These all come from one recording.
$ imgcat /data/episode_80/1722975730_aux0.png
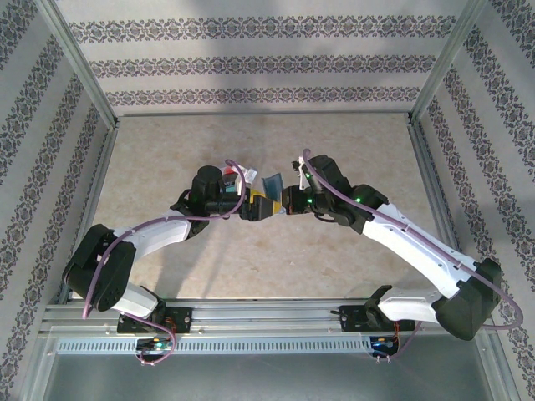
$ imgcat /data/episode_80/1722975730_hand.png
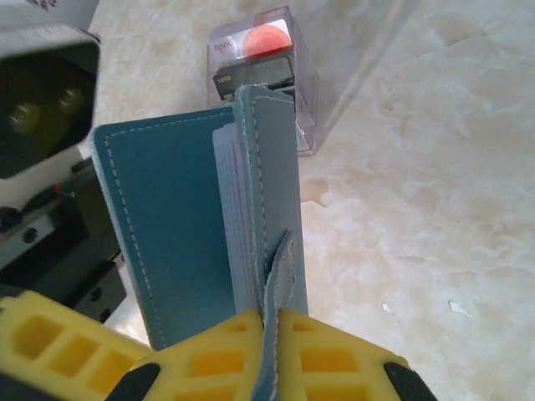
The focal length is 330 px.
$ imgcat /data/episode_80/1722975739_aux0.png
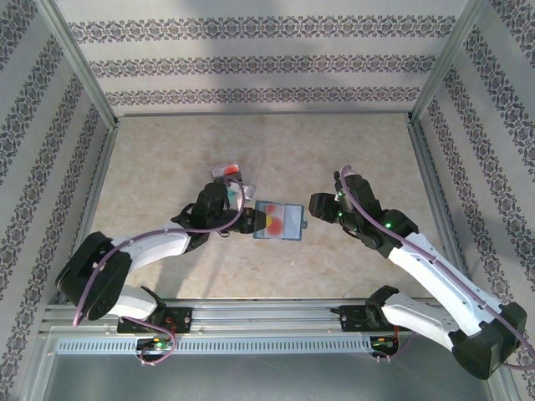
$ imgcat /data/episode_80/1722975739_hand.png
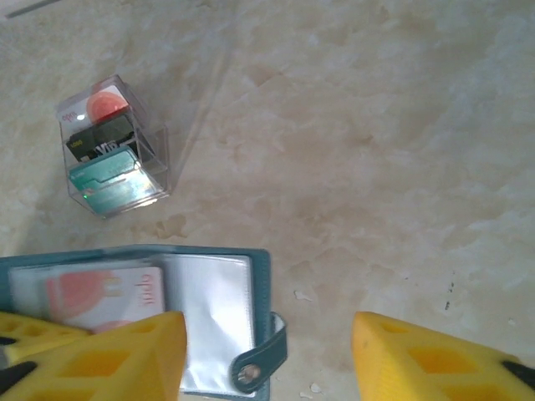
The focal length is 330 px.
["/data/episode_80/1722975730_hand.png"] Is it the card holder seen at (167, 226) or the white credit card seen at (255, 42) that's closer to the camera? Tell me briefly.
The card holder is closest.
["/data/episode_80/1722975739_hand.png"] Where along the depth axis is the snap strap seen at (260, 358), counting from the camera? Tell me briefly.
Roughly 17.2 cm.
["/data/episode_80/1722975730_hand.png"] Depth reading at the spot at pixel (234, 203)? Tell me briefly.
It's roughly 9.1 cm from the lens.
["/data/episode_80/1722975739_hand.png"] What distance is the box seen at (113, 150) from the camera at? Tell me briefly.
Approximately 34.9 cm.
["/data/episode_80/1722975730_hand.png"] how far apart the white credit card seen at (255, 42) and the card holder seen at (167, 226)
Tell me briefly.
Roughly 26.9 cm.
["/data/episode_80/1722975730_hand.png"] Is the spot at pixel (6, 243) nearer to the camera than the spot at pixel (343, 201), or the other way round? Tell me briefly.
The spot at pixel (6, 243) is nearer the lens.
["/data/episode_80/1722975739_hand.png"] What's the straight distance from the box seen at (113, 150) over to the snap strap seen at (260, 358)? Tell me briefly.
It comes to 27.6 cm.
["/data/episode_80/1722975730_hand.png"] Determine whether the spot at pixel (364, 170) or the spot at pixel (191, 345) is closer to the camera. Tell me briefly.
It's the spot at pixel (191, 345).
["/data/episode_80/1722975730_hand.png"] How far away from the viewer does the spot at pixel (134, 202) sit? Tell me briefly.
About 9.8 cm.
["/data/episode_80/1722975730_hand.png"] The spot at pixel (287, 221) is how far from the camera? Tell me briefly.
10.6 cm or so.
